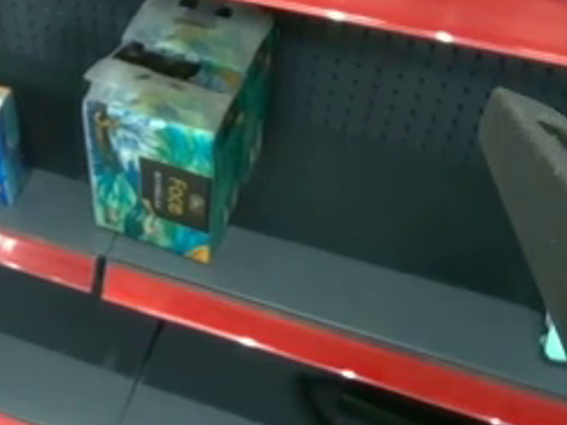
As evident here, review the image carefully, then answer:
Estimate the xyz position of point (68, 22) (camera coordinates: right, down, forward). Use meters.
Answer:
(-0.251, -0.224, 0.862)

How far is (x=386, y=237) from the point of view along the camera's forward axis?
85.9 centimetres

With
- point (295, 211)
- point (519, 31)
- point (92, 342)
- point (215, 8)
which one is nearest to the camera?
point (519, 31)

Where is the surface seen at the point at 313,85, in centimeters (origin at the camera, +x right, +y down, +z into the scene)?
(3.2, -14.5, 88.0)

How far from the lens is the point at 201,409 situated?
105.8cm

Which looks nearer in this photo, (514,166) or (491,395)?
(514,166)

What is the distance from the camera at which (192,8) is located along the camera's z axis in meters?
0.763

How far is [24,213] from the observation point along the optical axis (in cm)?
79.6

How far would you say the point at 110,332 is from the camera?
110.5 centimetres

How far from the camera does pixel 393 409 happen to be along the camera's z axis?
1.098 meters

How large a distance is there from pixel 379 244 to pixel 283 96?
0.199 meters

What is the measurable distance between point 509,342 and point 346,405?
34.9 cm

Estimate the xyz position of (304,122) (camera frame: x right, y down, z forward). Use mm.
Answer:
(22, -107, 921)

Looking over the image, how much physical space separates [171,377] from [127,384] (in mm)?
63

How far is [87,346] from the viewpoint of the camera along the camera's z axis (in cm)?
107.9

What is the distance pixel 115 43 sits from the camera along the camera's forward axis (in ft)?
2.868

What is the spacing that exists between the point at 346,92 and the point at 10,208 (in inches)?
15.54

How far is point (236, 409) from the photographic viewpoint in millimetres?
1071

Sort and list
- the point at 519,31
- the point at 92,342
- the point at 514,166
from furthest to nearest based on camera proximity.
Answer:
the point at 92,342, the point at 519,31, the point at 514,166

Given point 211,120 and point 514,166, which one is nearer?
point 514,166

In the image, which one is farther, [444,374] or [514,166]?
[444,374]

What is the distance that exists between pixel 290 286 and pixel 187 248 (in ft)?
0.361

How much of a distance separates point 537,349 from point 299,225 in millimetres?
253
